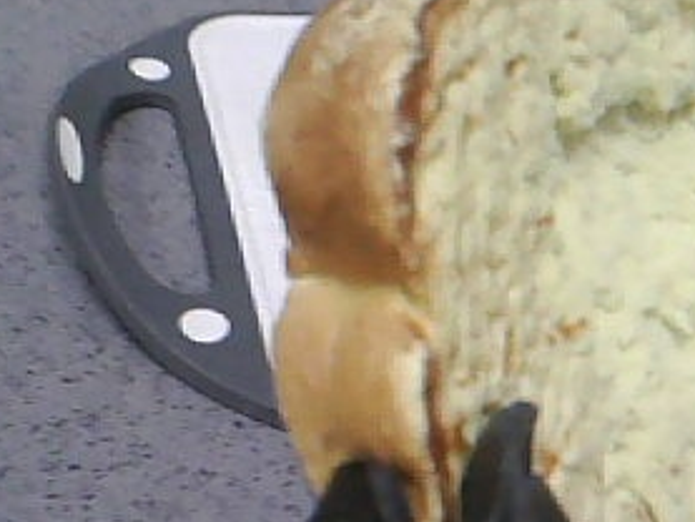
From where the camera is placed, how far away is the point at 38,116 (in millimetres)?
483

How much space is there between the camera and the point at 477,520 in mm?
107

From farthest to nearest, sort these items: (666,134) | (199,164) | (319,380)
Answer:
(199,164) > (666,134) > (319,380)

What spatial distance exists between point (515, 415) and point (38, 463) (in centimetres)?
26.1

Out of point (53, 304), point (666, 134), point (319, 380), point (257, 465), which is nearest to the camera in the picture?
point (319, 380)

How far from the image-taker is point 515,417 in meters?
0.12

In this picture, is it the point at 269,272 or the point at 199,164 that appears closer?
the point at 269,272

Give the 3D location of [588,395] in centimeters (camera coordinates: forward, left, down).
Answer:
(13.8, -2.7, 1.5)

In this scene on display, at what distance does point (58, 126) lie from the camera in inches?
17.27

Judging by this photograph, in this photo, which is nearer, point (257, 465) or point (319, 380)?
point (319, 380)

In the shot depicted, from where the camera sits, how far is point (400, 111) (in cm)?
12.0

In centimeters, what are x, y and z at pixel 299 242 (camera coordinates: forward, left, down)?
(13.0, 0.5, -0.2)

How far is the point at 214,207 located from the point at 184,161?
3.4cm

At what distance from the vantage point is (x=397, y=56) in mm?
121

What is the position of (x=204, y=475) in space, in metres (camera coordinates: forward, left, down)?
(0.364, 0.042, 0.063)

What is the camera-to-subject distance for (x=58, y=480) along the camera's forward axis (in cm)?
35.7

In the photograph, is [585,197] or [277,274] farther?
[277,274]

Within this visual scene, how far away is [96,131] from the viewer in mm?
455

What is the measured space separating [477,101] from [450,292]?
0.82 inches

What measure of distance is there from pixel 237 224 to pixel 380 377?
326 millimetres

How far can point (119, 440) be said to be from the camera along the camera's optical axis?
1.215ft

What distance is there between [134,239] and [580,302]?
31.2cm

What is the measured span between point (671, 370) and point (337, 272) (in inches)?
1.85
